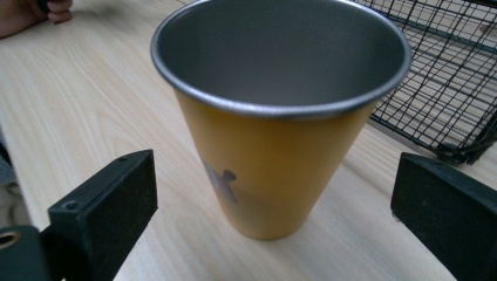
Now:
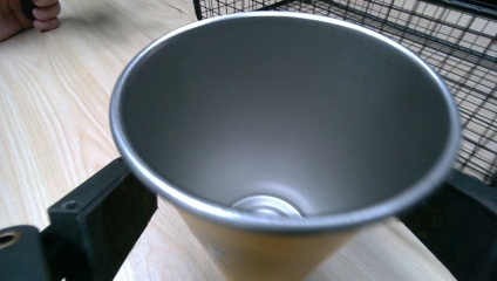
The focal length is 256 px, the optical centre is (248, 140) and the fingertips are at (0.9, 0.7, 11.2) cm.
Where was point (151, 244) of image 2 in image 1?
[165, 202]
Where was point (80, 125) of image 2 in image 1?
[97, 104]
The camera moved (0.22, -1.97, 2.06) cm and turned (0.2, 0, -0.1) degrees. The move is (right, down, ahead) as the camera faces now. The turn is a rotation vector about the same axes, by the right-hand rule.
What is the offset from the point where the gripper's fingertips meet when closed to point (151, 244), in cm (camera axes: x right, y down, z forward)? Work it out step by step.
Match in image 1: (165, 202)
Lens distortion: small
With the camera's turn undone = (165, 202) rotated by (-0.2, 0, 0.1) degrees = (165, 203)
Shift in y = 203 - 244 = -41 px
Pixels from centre = 203 - 140 = 63 px
Depth = (focal length * move down - pixels from centre * move ahead) / shift = (256 * (-1.97) - 63 * 2.06) / (-41) = (-504.32 - 129.78) / (-41) = -634.1 / (-41) = 15.5 cm
Right of the camera = (x - centre x) * depth / focal length = (151 - 248) * 15.5 / 256 = -5.9 cm
Down from the camera = (y - centre y) * depth / focal length = (244 - 140) * 15.5 / 256 = 6.3 cm
Offset = (right, down, depth) - fingertips = (-5.9, 6.3, 15.5) - (0.9, 0.7, 11.2) = (-6.8, 5.6, 4.3) cm
If I closed now, would that point be between the fingertips? no
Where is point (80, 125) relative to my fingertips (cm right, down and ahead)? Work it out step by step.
Match in image 1: (97, 104)
Lens distortion: small
With the camera's turn undone = (97, 104) rotated by (-0.2, 0, 0.1) degrees = (97, 105)
Shift in y = 105 - 125 = -20 px
Pixels from centre = 105 - 140 = -35 px
Depth = (focal length * move down - pixels from centre * move ahead) / shift = (256 * (-1.97) - (-35) * 2.06) / (-20) = (-504.32 - (-72.1)) / (-20) = -432.22 / (-20) = 21.6 cm
Right of the camera = (x - centre x) * depth / focal length = (80 - 248) * 21.6 / 256 = -14.2 cm
Down from the camera = (y - centre y) * depth / focal length = (125 - 140) * 21.6 / 256 = -1.3 cm
Offset = (right, down, depth) - fingertips = (-14.2, -1.3, 21.6) - (0.9, 0.7, 11.2) = (-15.1, -2.0, 10.4) cm
If I closed now, would that point be between the fingertips? no
